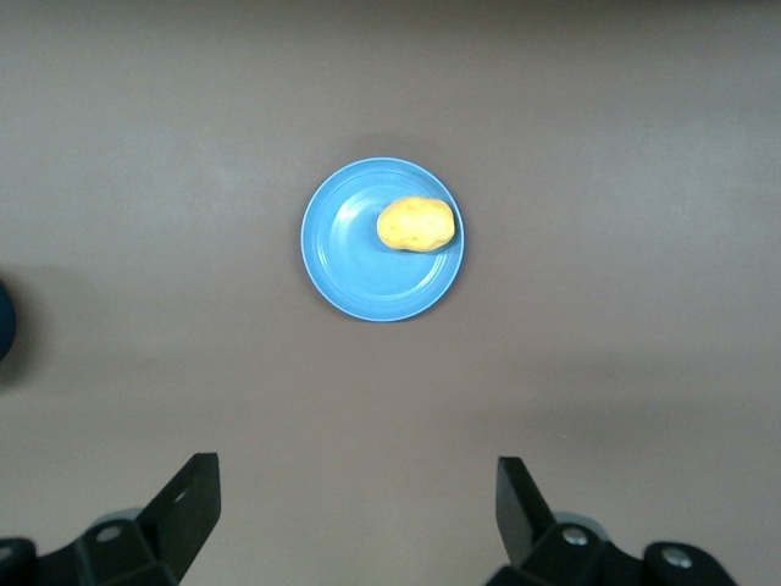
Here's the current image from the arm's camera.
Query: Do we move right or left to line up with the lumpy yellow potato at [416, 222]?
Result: right
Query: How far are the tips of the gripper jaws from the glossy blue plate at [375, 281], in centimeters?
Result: 43.6
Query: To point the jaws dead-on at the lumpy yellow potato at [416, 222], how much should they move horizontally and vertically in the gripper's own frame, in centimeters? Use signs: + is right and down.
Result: (4.1, -9.8)
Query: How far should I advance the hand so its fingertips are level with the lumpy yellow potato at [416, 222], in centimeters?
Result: 39.1
